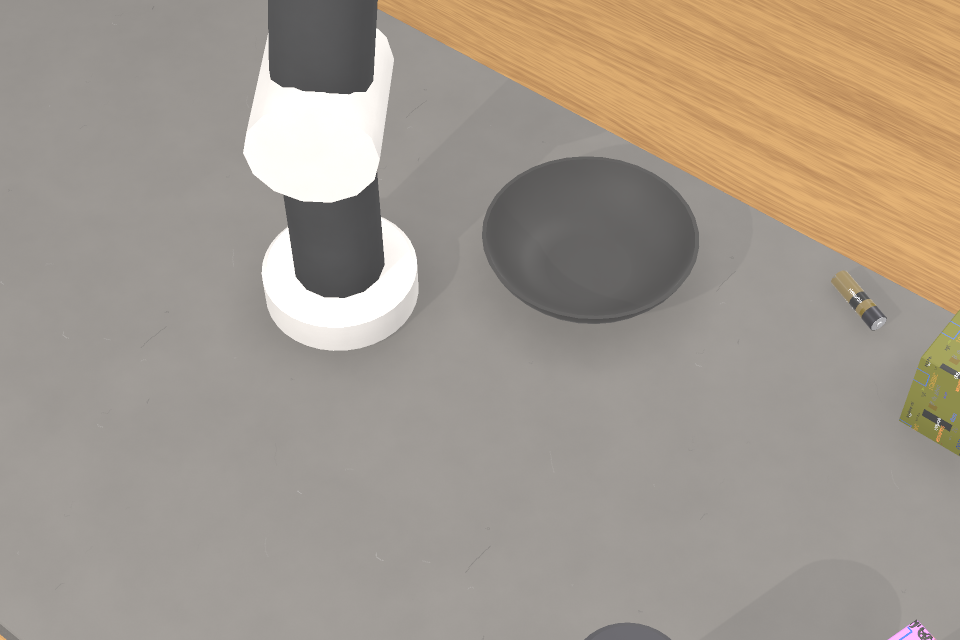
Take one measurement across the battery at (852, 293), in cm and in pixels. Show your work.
Real size ~ 5.2 cm
Endpoints: (836, 274), (881, 326)
Size in the image = sqrt((881 - 836)**2 + (326 - 274)**2) = 69 px
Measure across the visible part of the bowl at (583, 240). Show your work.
Real size ~ 15.8 cm
Endpoints: (482, 240), (698, 240)
Size in the image = 698 - 482 = 216 px
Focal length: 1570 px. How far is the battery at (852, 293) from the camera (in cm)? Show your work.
Distance = focal length * real size / size in the image = 1570 * 5.2 / 69 = 118.3 cm
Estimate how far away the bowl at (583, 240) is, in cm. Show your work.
Distance = focal length * real size / size in the image = 1570 * 15.8 / 216 = 114.8 cm
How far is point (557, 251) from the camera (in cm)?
119.1
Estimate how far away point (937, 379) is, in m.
1.042
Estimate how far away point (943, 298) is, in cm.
209.8
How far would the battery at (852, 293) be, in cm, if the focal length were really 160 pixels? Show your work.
Distance = focal length * real size / size in the image = 160 * 5.2 / 69 = 12.1 cm
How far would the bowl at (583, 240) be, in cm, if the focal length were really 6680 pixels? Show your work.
Distance = focal length * real size / size in the image = 6680 * 15.8 / 216 = 488.6 cm
